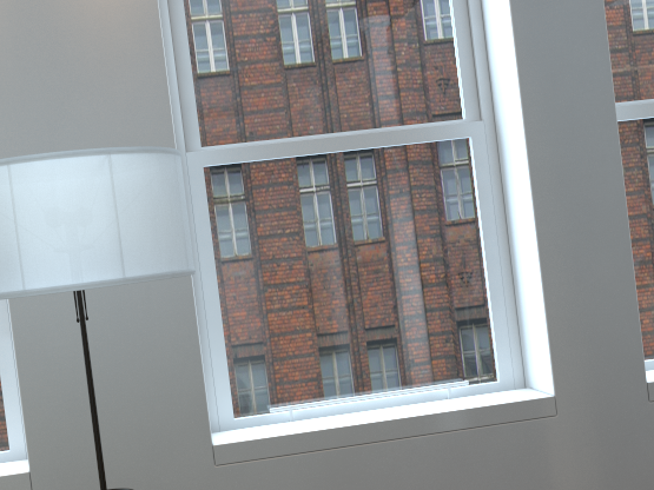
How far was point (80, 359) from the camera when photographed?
12.9 ft

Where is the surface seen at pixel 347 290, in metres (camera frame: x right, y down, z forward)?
(0.08, 0.19, 4.46)

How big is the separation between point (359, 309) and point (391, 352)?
23 cm

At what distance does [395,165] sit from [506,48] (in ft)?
2.17

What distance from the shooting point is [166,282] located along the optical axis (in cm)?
400

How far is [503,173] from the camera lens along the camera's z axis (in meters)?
4.54

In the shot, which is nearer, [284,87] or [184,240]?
[184,240]

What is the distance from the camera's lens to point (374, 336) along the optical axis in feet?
14.7

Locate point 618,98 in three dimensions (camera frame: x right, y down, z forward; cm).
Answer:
(129, -65, 471)

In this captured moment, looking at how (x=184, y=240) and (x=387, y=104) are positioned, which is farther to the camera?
(x=387, y=104)

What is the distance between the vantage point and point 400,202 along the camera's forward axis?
4.50 metres

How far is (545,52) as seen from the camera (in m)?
4.27

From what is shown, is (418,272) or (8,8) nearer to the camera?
(8,8)

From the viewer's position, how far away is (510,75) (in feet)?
14.2

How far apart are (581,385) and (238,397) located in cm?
141

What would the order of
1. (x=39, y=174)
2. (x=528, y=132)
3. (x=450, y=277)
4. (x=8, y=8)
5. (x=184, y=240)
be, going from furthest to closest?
(x=450, y=277) → (x=528, y=132) → (x=8, y=8) → (x=184, y=240) → (x=39, y=174)

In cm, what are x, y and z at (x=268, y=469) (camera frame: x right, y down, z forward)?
(-23, 88, 405)

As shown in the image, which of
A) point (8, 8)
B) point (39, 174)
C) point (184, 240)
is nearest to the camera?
point (39, 174)

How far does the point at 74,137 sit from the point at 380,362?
1585 millimetres

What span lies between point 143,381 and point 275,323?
0.67 metres

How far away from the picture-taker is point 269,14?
14.6ft

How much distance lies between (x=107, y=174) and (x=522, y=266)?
86.7 inches

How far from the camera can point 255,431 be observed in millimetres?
4212
